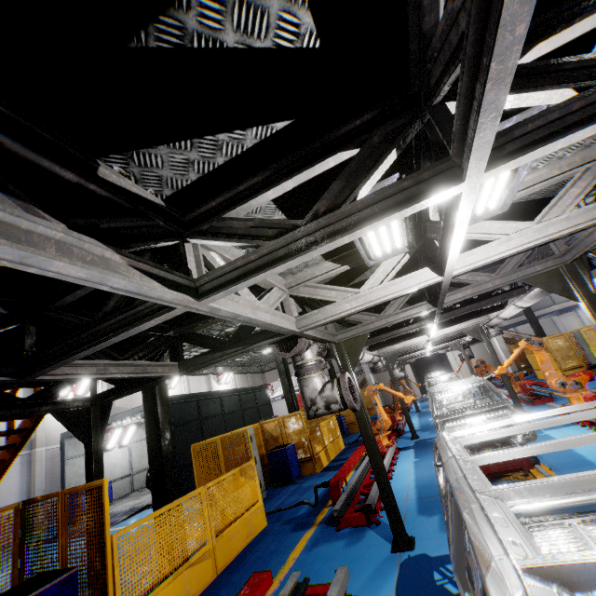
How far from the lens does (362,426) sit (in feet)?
17.4

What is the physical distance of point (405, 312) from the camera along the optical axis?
5.51 meters

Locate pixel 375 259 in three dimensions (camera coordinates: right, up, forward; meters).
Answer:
(0.94, 0.47, 3.59)

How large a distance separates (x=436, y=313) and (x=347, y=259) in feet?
9.03

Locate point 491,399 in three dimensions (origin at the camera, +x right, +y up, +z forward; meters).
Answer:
(5.91, -3.09, 9.11)

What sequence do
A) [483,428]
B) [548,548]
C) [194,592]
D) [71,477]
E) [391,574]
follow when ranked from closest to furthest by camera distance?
[548,548], [483,428], [391,574], [194,592], [71,477]

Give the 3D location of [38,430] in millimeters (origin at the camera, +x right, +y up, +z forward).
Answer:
(-14931, -7640, 17156)

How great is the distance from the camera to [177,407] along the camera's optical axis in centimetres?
1466

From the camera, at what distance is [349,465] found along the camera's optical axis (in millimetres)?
8203

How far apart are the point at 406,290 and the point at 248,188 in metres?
2.27

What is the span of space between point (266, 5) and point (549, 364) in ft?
36.0

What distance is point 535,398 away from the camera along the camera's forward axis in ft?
40.4

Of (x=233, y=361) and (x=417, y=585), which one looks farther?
(x=233, y=361)

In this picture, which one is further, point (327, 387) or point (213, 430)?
point (213, 430)

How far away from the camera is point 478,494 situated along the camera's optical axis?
1490 mm

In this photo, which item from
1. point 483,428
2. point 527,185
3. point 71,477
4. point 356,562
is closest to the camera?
point 483,428

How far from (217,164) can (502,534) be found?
2.50m

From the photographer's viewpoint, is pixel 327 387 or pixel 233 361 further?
pixel 233 361

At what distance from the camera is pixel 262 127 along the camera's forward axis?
1937 mm

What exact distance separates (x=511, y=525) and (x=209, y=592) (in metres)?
6.06

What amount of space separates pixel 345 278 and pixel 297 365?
1.63m

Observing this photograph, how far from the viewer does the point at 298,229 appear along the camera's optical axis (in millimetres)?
2037

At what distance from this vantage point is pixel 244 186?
2.32m
